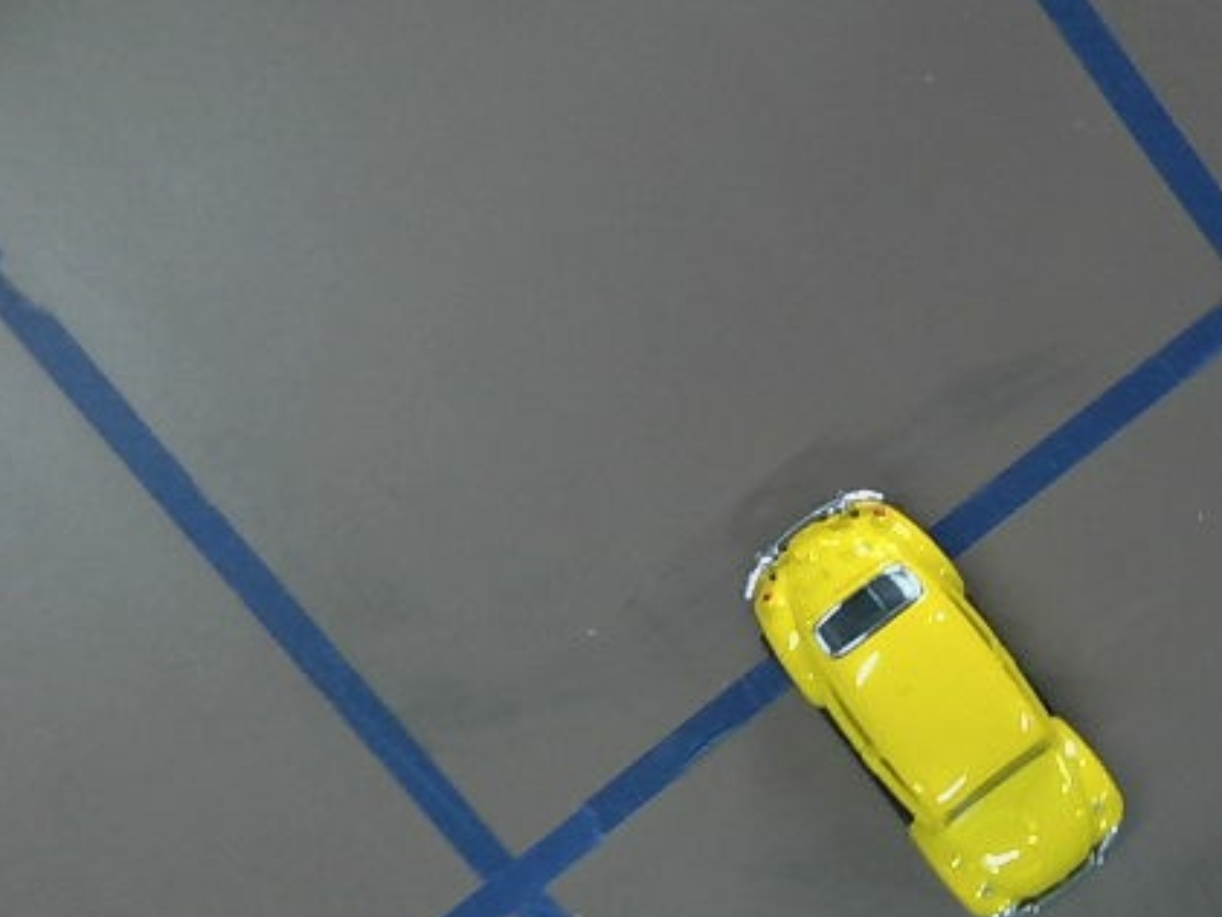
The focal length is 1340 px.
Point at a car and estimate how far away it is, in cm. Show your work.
Location: (1005, 799)
Edge pixels: (797, 522), (1069, 884)
Apparent size = sqrt((1069 - 797)^2 + (884 - 522)^2) = 453 px
True size: about 10.9 cm
Depth = focal length * true size / apparent size = 1340 * 10.9 / 453 = 32.2 cm
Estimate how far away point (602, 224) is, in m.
0.319
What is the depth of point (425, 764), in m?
0.333
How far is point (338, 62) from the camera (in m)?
0.311
